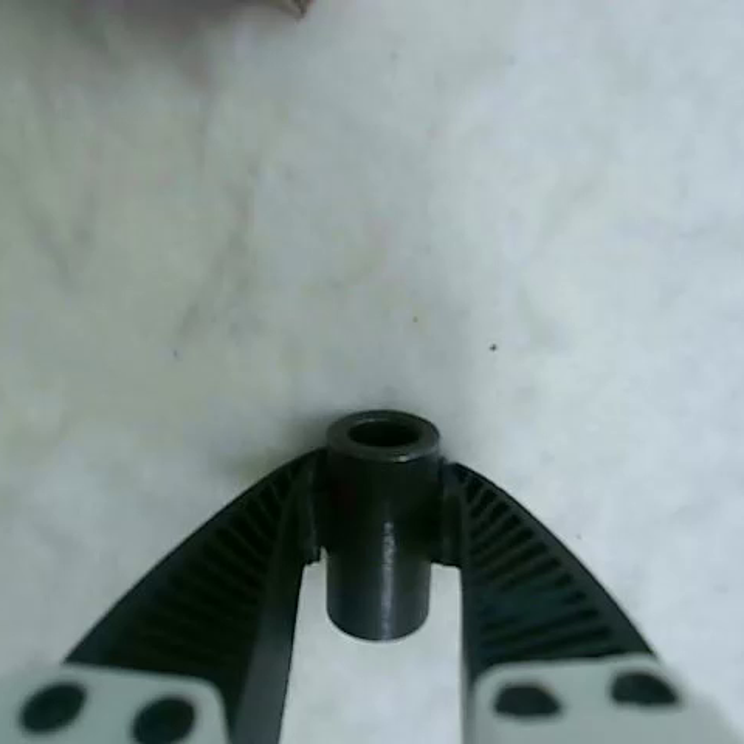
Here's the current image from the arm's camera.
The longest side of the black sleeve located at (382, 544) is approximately 0.038 m.
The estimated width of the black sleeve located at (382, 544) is 0.019 m.
